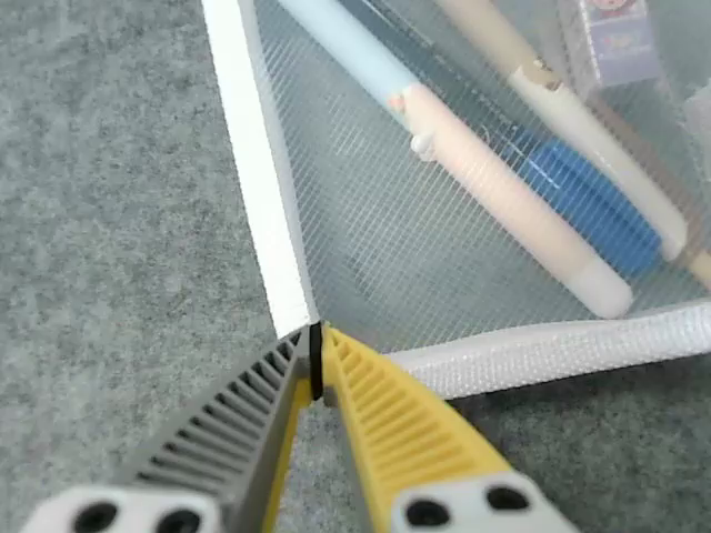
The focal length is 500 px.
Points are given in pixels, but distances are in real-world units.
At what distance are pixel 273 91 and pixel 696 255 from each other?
0.414ft

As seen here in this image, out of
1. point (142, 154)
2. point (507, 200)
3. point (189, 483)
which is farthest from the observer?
point (142, 154)

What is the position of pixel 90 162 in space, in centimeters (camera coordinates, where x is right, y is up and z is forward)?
(-7.8, 3.1, 15.8)

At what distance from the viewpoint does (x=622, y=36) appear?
5.26 inches

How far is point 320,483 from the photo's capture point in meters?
0.14

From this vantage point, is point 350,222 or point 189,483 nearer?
point 189,483

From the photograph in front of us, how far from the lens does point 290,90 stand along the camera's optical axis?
156 mm

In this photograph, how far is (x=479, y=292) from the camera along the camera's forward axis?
14.2cm

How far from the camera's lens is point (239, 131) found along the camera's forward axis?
5.28 inches

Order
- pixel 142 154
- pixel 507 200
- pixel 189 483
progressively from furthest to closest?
pixel 142 154, pixel 507 200, pixel 189 483

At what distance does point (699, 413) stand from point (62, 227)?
0.615 feet

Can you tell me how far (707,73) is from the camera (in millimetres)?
145

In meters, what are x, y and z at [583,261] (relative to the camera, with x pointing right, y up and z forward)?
(0.063, 0.000, 0.132)

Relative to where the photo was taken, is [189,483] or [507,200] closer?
[189,483]

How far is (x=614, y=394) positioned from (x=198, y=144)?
0.454 ft

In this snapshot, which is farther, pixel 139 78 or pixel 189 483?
pixel 139 78

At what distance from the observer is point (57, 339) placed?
15.0 centimetres

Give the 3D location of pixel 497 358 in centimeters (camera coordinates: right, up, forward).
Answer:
(3.8, -2.4, 12.6)

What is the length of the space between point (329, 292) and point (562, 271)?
63mm

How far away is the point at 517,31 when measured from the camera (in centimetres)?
15.0

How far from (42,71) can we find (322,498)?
0.519 feet

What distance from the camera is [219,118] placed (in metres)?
0.16

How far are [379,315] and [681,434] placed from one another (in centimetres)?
8.4
